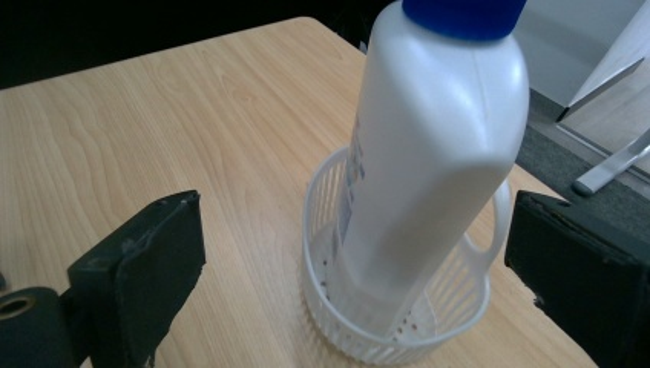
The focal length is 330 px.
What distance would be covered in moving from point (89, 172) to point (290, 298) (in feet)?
0.789

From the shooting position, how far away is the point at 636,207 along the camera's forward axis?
3.657 ft

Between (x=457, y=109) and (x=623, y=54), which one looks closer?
(x=457, y=109)

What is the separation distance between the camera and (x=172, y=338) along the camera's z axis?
9.25 inches

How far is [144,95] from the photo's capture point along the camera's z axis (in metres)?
0.410

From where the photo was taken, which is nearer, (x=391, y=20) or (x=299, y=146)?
(x=391, y=20)

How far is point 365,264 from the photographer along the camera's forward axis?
6.68 inches

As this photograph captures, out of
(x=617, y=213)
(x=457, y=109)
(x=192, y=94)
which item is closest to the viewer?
(x=457, y=109)

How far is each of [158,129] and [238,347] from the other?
258 mm

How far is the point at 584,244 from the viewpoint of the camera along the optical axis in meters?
0.069

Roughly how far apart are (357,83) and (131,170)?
0.293m

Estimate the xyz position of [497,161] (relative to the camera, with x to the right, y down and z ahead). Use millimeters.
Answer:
(50, -7, 96)

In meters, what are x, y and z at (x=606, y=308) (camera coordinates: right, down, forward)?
(0.056, 0.024, 0.065)

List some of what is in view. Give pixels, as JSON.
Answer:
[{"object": "basket handle", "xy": [491, 230]}]

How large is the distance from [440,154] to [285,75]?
0.390m

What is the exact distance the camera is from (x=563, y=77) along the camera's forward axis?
1.287 meters

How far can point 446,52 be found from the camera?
0.327 ft

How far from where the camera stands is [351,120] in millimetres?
400
